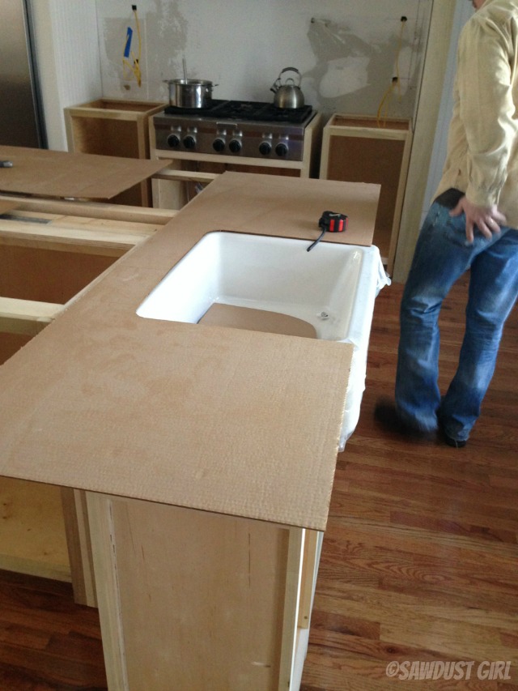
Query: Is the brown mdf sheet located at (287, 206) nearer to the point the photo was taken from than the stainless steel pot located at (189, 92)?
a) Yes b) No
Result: a
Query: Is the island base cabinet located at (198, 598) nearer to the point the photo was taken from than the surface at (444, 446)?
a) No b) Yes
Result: b
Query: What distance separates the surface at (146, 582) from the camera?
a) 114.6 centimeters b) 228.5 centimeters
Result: b
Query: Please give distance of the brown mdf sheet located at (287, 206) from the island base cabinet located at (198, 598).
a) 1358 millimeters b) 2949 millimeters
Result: a
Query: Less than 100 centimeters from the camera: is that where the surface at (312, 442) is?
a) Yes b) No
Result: b
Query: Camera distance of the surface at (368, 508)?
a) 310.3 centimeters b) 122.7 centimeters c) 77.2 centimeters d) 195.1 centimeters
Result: a
